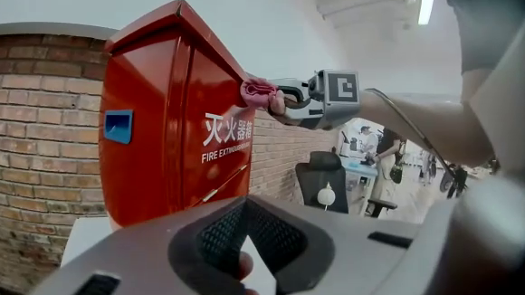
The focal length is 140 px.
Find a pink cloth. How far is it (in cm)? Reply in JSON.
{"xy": [257, 92], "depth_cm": 25.9}
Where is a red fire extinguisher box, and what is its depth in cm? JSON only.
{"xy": [176, 128], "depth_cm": 12.2}
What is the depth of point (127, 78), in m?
0.130
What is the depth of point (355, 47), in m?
1.924
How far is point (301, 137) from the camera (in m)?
1.348
